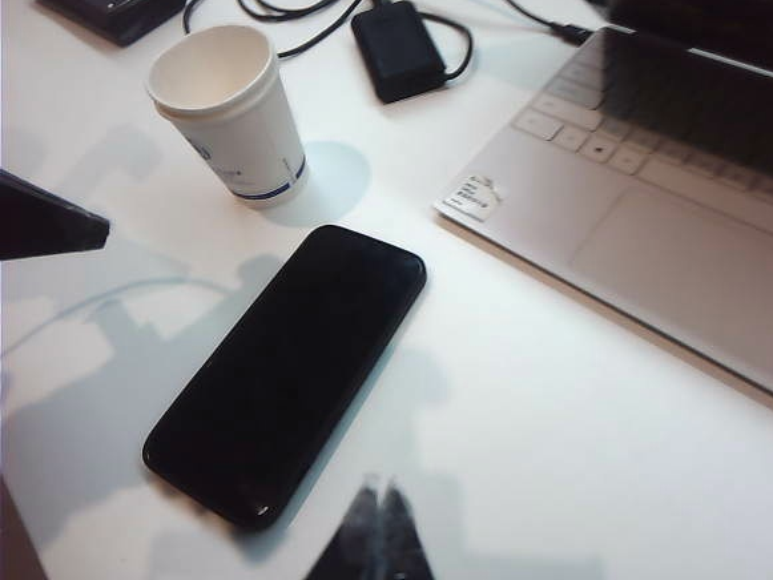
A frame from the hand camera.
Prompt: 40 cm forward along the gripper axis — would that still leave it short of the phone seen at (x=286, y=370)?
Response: No.

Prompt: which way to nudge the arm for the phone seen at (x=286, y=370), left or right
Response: Left.

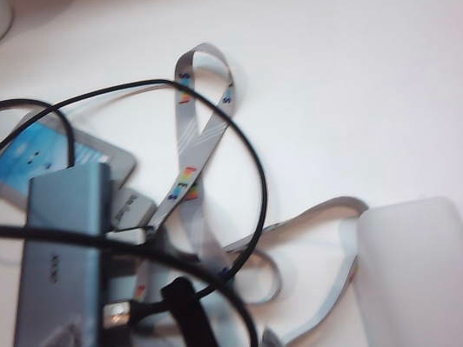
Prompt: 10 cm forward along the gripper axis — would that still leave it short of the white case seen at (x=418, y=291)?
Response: No.

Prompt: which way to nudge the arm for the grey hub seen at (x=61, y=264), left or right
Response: Left.

